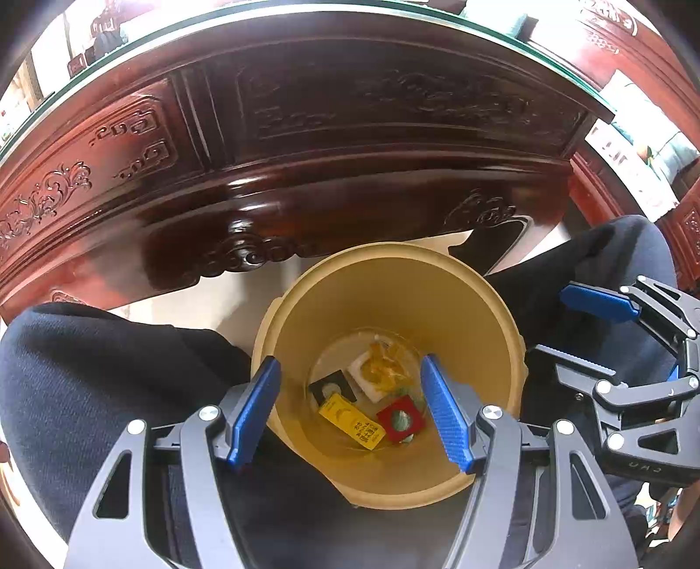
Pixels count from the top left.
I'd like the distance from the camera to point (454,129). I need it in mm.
213 millimeters
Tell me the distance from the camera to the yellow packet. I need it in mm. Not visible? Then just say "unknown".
415 millimeters
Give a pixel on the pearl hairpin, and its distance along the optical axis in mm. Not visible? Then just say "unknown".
unknown
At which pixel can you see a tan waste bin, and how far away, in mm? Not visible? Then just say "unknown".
(472,315), 320 millimeters
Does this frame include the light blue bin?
no
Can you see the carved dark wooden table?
yes
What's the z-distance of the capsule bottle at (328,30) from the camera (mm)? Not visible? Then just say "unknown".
unknown
